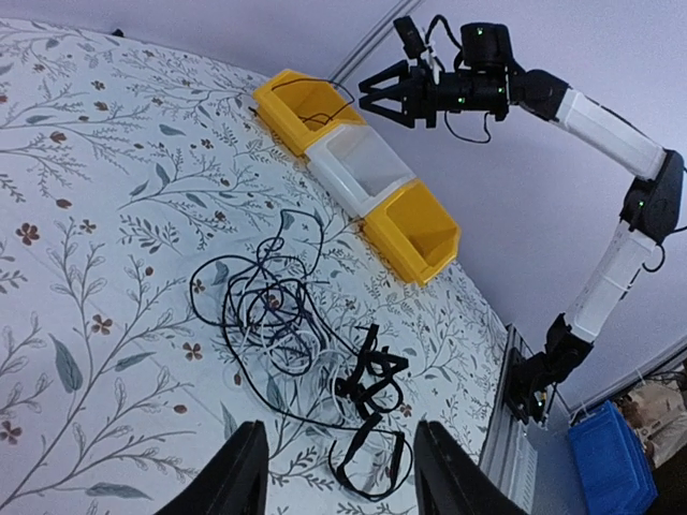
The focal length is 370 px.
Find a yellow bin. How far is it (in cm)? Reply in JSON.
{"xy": [277, 112], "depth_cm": 48.0}
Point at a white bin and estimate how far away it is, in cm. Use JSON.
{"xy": [361, 150], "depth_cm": 61.1}
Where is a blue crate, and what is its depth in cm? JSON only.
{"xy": [616, 476], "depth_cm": 46.0}
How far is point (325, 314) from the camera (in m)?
0.342
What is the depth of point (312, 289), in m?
0.354
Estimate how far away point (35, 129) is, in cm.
21.5
